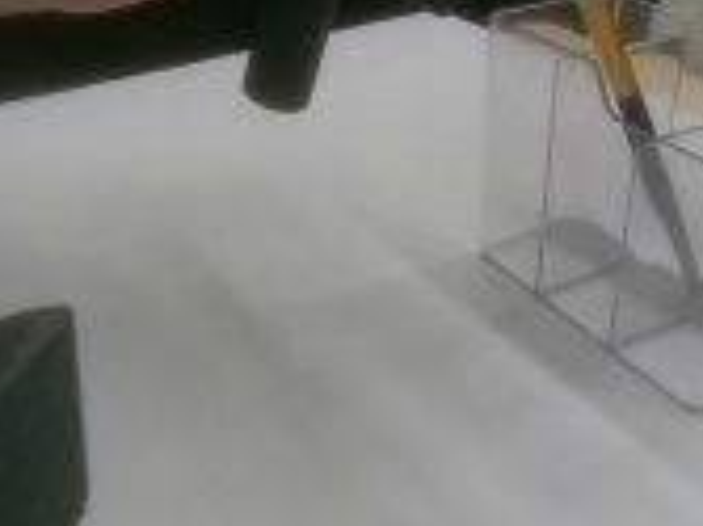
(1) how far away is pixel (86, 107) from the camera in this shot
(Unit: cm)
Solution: 54cm
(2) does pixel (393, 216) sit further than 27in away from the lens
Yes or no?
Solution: no
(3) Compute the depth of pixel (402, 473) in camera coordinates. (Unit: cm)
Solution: 28cm
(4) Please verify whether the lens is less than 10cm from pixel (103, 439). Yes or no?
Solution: no
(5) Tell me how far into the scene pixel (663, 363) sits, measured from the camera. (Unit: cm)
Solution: 31cm
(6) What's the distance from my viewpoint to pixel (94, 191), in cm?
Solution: 45cm
